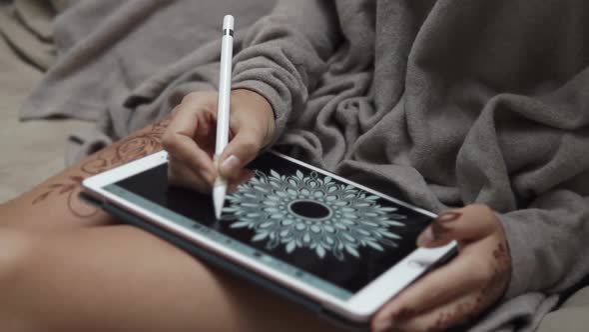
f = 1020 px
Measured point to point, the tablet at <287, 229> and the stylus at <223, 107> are 12.5 cm apart.
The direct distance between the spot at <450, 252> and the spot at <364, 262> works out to 6.8 cm.
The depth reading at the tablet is 76.3 cm.
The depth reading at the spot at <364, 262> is 73.6 cm.
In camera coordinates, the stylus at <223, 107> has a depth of 82.6 cm.
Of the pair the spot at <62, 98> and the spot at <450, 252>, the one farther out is the spot at <62, 98>.
